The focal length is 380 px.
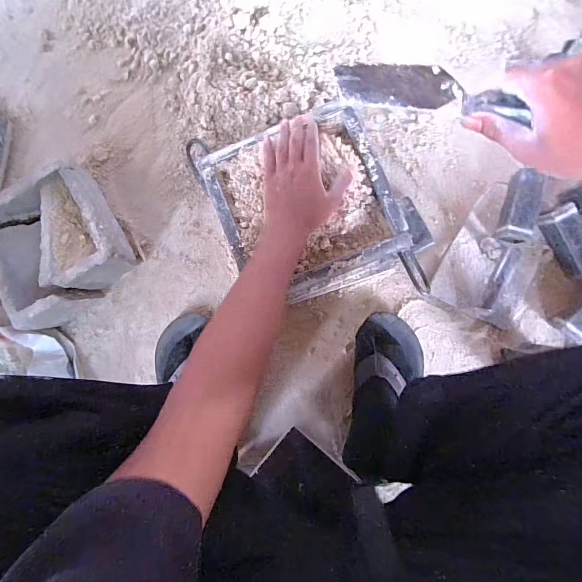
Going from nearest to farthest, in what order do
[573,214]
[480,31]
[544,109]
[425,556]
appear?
[544,109], [425,556], [573,214], [480,31]

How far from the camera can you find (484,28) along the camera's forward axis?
68.2 cm

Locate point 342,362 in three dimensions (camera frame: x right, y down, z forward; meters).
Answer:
(0.084, 0.120, 0.647)

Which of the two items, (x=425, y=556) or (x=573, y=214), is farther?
(x=573, y=214)

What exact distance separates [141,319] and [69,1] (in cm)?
62.6

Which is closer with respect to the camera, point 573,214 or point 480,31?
point 573,214

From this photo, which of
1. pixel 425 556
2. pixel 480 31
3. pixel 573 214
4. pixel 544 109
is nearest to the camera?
pixel 544 109

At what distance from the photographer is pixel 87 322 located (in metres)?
0.647

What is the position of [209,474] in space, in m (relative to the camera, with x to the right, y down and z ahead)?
(-0.060, 0.132, 0.269)

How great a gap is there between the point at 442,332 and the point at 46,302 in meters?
0.641

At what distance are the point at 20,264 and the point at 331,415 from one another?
56.7 centimetres

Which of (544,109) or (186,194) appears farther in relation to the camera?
(186,194)

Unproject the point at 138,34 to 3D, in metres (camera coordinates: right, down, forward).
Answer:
(-0.287, -0.479, 0.673)

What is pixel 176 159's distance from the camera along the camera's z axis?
0.660m

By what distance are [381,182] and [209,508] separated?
449 mm

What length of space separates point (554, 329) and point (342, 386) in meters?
0.352

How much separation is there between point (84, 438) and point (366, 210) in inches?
17.55

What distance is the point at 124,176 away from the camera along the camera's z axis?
66.8cm

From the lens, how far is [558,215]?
60.4cm

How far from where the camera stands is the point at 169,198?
0.658 meters

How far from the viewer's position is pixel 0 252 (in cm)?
57.1

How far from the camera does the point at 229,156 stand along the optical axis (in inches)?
21.41

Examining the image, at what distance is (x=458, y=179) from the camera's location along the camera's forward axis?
25.82 inches
